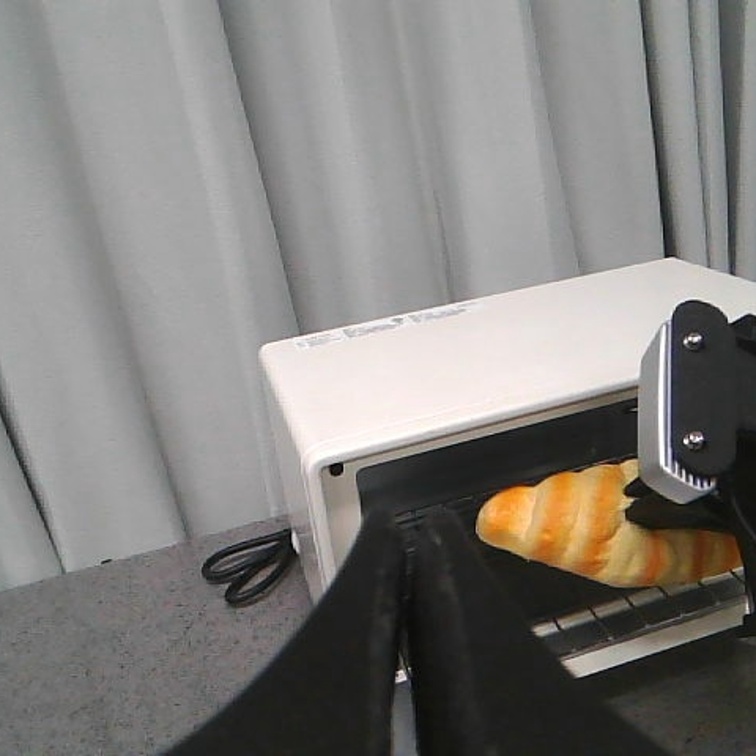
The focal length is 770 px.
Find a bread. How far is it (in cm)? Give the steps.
Location: (567, 523)
Edges: (604, 465), (609, 583)
Size in pixels = sqrt((609 - 604)**2 + (583 - 465)**2) = 118 px
True size ~ 6.3 cm
Distance from the camera = focal length * true size / size in pixels = 770 * 6.3 / 118 = 41.1 cm
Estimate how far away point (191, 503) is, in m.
0.725
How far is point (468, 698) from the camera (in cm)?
6.7
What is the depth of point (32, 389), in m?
0.629
